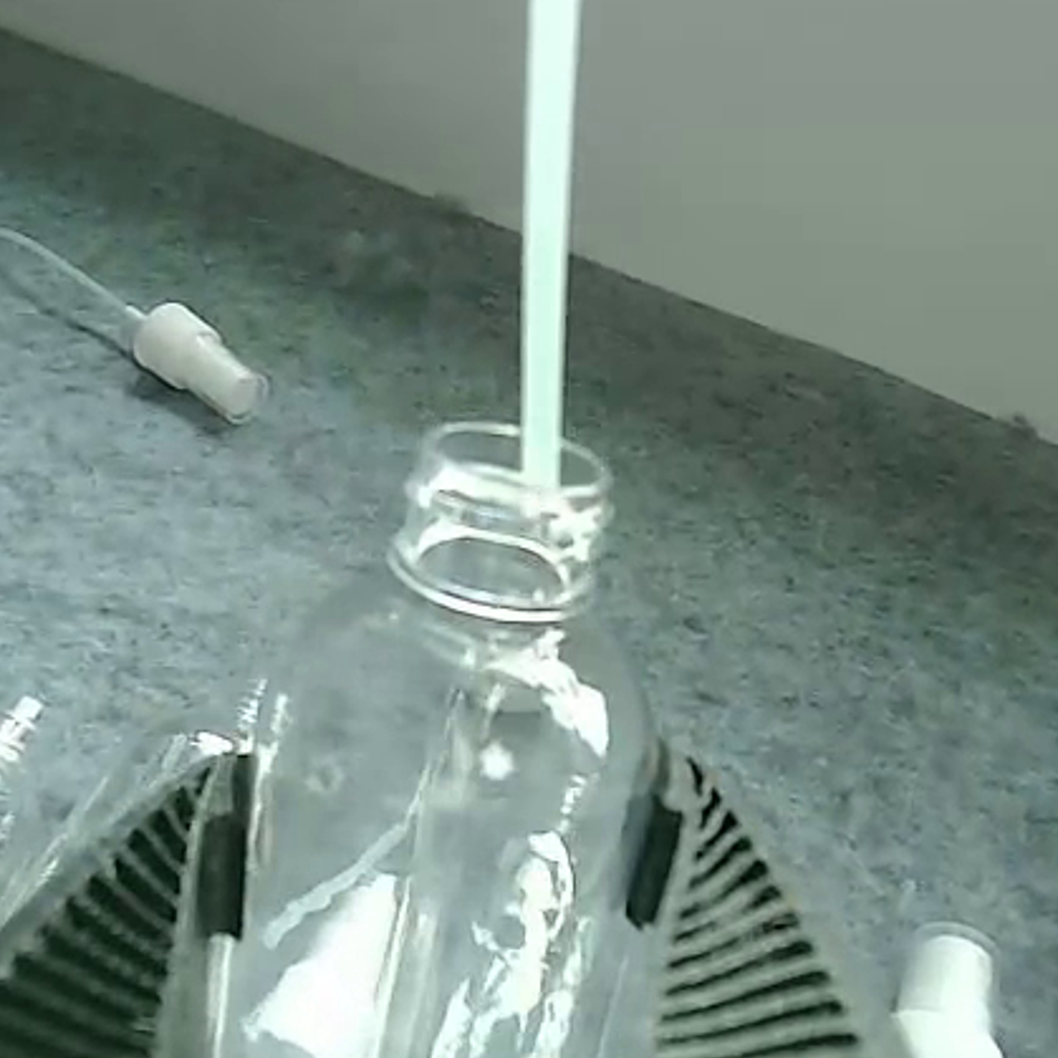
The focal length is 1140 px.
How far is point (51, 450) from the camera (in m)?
0.332
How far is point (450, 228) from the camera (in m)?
0.486
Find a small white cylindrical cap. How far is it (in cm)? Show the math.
Position in the image: (178, 347)
Opposite edges: (145, 321), (253, 408)
Span in the image = √((253 - 145)² + (408 - 321)²) = 139 px
Actual span ≈ 4.3 cm
Distance from the camera = focal length · actual span / span in the image = 1140 · 4.3 / 139 = 35.3 cm
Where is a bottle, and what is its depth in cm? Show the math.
Position in the image: (425, 960)
Opposite edges: (254, 788), (636, 829)
Span in the image = √((636 - 254)² + (829 - 788)²) = 384 px
Actual span ≈ 4.1 cm
Distance from the camera = focal length · actual span / span in the image = 1140 · 4.1 / 384 = 12.2 cm
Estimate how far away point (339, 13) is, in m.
0.490
